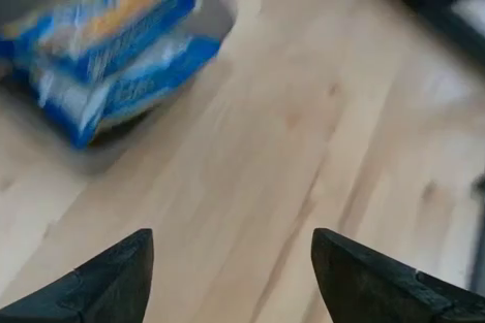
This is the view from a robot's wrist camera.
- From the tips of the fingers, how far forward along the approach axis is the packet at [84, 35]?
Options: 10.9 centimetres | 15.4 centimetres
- 15.4 centimetres
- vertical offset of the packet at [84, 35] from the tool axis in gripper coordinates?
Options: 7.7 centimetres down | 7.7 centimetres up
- 7.7 centimetres up
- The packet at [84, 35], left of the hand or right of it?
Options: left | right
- left
